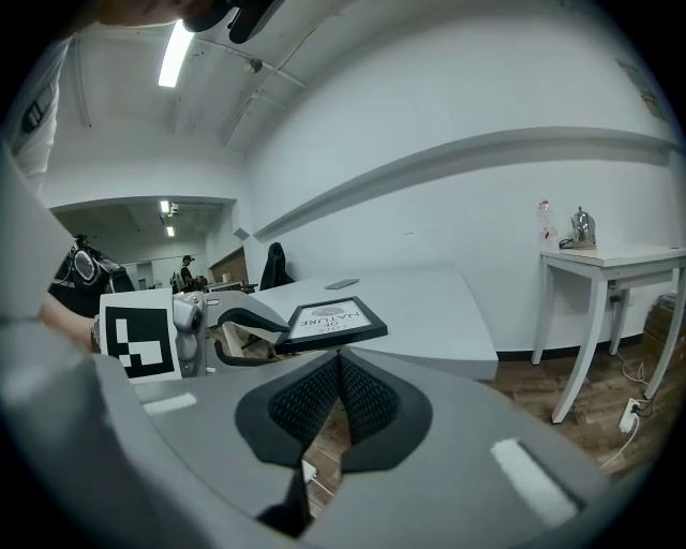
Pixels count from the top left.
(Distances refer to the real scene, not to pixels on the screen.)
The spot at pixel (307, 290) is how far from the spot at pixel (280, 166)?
1699 mm

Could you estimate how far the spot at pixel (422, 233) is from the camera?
1033 mm

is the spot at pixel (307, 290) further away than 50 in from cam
no

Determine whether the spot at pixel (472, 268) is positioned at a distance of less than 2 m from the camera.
yes

